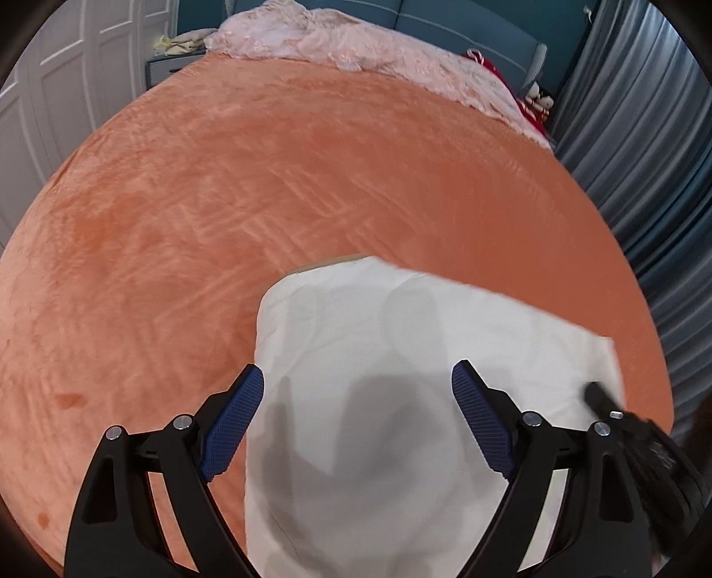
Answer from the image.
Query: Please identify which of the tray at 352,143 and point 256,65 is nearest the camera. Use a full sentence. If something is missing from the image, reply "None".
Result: None
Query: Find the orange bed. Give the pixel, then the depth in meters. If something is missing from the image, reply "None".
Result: 267,178, 0.349 metres
